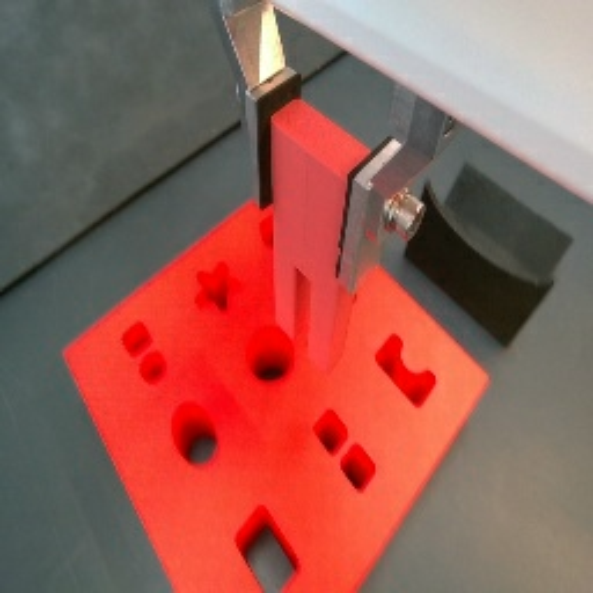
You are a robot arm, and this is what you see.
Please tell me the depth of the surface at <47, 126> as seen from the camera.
The estimated depth of the surface at <47, 126> from the camera is 36.1 centimetres.
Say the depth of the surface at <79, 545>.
The photo places the surface at <79, 545> at a depth of 25.9 centimetres.
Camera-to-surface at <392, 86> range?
As far as I can tell, the surface at <392, 86> is 51.9 centimetres from the camera.
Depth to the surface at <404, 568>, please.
The z-distance from the camera to the surface at <404, 568> is 25.4 centimetres.
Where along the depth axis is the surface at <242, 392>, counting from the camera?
The depth of the surface at <242, 392> is 25.9 centimetres.
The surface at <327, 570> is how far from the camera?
From the viewpoint of this photo, the surface at <327, 570> is 21.1 centimetres away.
